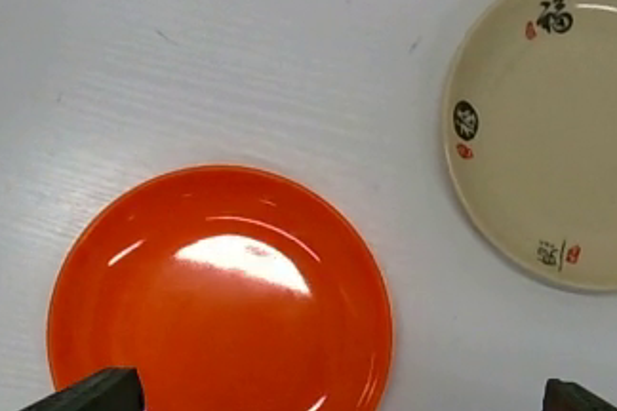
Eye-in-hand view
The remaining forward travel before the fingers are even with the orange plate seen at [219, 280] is 0.14 m.
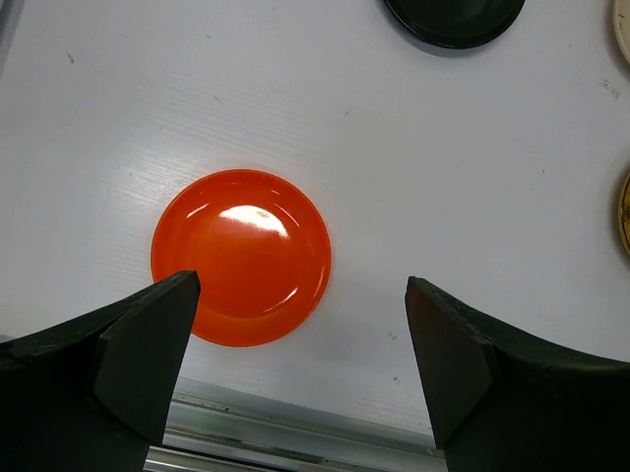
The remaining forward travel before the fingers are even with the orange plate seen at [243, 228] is 0.14 m.
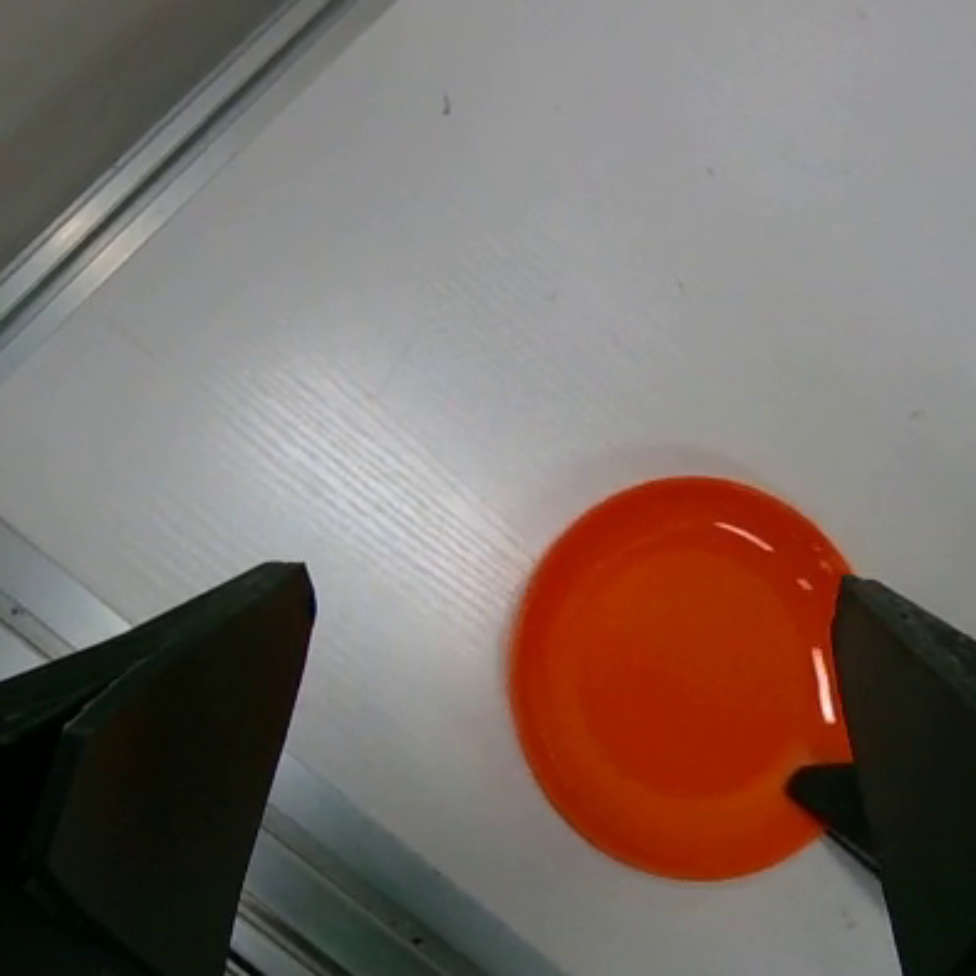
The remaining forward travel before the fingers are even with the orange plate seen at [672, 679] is 0.10 m.
